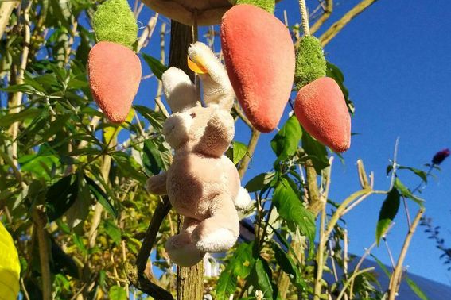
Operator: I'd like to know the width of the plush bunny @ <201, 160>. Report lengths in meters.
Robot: 0.092 m
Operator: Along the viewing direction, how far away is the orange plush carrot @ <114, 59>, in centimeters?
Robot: 67.0 cm
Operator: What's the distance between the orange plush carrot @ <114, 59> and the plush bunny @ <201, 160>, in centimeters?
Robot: 15.6 cm
